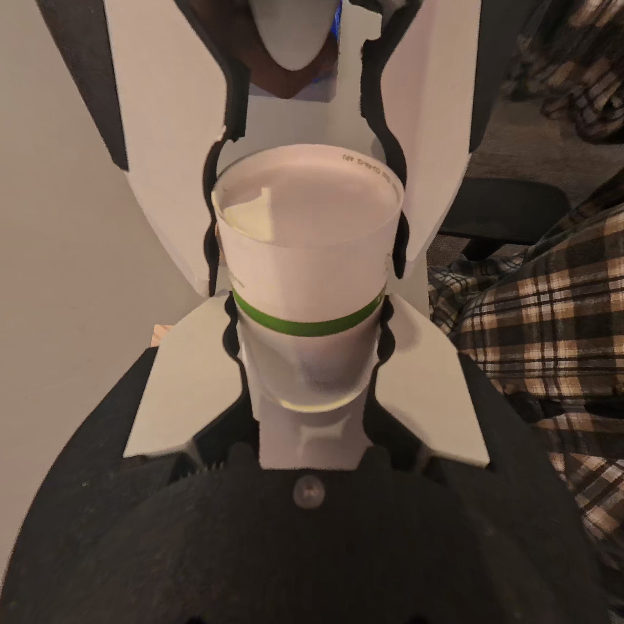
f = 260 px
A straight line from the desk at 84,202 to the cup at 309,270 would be 33.2 centimetres long.
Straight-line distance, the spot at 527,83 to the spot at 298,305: 30.2 centimetres.
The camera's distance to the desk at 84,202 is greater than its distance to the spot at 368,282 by 19.0 centimetres.
